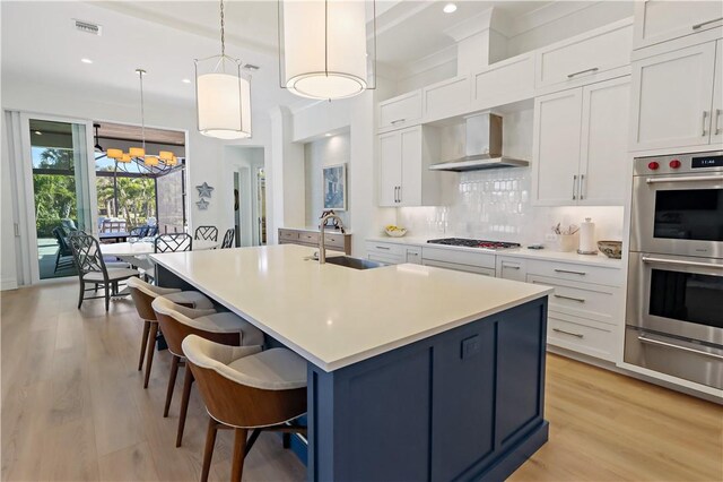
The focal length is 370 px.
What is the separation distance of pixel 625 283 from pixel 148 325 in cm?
356

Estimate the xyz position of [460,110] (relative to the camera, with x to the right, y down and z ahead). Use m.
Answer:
(1.03, -1.36, 3.89)

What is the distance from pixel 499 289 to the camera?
6.17ft

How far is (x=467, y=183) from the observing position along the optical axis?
4.36m

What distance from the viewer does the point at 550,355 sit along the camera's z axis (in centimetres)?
322

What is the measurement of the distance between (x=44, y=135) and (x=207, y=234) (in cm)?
297

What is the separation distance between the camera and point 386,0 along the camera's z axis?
3.65 metres

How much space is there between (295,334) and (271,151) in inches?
270

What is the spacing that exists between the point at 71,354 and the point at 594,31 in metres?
5.05

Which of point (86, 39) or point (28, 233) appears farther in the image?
point (28, 233)

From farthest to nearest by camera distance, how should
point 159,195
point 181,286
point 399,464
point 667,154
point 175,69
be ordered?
point 159,195, point 175,69, point 181,286, point 667,154, point 399,464

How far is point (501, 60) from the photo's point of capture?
12.6 ft

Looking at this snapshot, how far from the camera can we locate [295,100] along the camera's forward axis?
639 cm

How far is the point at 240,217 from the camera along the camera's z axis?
30.8 ft

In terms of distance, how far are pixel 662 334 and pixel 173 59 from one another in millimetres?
5832

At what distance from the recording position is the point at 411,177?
177 inches

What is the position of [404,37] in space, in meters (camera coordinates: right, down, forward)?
(0.48, -2.25, 4.13)

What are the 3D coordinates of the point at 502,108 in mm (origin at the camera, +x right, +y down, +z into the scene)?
(1381, -1304, 3654)

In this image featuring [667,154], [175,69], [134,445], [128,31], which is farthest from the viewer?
[175,69]

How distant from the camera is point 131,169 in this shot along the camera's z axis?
11031 millimetres

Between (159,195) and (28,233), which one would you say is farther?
(159,195)

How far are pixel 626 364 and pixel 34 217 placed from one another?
26.2 ft
